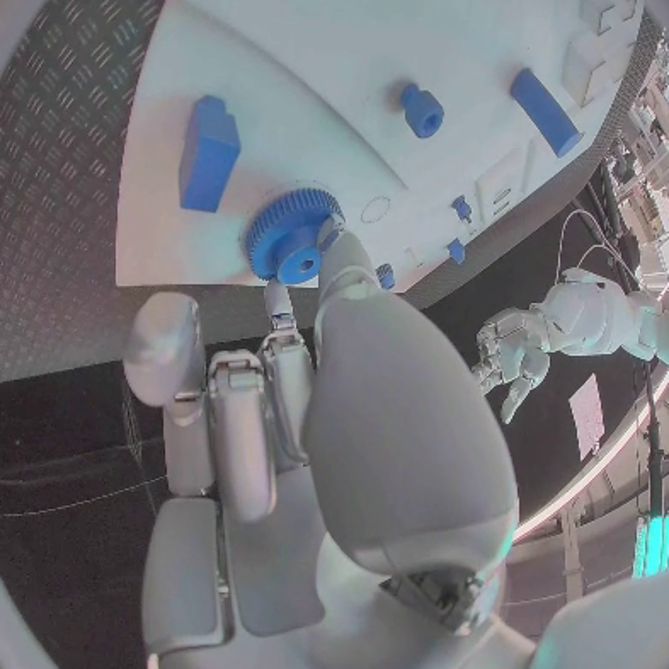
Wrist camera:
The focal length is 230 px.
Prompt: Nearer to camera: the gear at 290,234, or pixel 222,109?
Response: pixel 222,109

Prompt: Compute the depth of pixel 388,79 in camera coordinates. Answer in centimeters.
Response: 6.0

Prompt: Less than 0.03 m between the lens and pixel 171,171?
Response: no

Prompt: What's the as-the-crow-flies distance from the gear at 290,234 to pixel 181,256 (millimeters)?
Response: 61

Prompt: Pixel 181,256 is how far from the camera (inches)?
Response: 4.2

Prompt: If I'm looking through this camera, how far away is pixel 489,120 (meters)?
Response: 0.089

